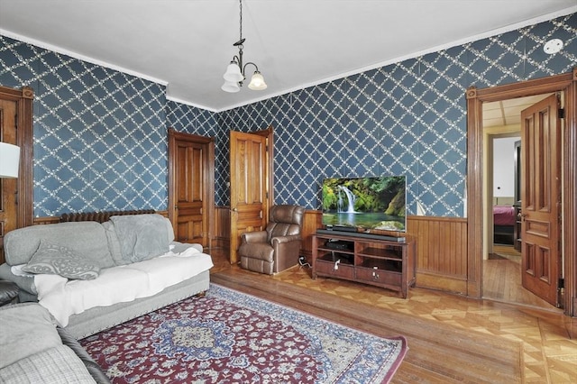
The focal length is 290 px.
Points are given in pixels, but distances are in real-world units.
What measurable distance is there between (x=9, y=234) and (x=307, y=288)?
9.69 feet

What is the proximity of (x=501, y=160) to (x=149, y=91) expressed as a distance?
8.86 metres

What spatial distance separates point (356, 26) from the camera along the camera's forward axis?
3.08 m

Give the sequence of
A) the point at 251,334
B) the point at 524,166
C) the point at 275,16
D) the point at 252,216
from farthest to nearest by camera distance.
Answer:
the point at 252,216 > the point at 524,166 > the point at 275,16 > the point at 251,334

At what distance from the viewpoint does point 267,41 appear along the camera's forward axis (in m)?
3.39

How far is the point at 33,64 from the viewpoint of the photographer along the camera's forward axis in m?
3.40

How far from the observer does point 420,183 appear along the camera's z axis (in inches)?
145

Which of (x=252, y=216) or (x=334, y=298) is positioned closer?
(x=334, y=298)

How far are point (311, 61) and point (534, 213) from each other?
3204mm

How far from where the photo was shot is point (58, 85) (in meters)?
3.58

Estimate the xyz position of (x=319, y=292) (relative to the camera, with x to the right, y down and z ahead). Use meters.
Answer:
(0.37, 1.18, 3.47)

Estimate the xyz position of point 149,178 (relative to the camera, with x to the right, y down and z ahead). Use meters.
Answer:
(-2.14, -0.21, 4.52)

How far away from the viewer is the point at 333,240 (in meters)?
4.04

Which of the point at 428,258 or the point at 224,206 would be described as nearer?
the point at 428,258

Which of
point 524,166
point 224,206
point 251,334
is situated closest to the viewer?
point 251,334

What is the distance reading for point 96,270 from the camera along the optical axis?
254cm

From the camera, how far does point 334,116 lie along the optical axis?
4.44 meters

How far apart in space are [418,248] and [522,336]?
4.64ft

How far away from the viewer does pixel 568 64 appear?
282 centimetres

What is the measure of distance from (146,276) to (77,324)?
599 millimetres

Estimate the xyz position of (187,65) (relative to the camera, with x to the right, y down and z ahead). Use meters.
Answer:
(-1.39, -1.74, 4.04)

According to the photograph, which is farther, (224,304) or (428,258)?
(428,258)

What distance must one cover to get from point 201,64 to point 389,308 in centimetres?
381
